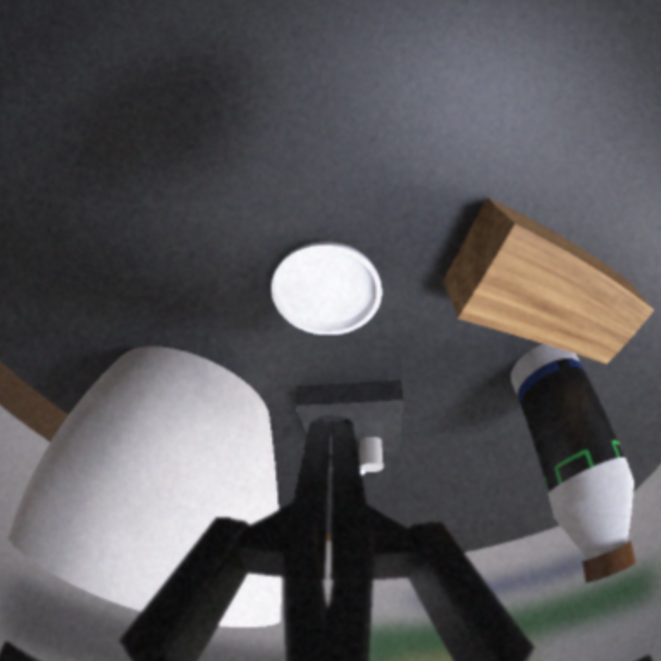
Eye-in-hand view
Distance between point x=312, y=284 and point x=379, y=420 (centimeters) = 10.7
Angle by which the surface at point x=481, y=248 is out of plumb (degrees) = 0
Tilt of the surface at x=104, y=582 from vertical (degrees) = 2
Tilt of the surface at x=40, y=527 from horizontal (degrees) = 88
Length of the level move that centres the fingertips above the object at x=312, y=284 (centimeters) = 0.6
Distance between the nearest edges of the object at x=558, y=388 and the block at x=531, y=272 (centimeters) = 1.3
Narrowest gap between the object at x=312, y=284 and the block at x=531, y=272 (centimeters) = 3.1
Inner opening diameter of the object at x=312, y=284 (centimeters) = 4.7
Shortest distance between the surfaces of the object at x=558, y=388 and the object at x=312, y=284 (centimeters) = 11.0
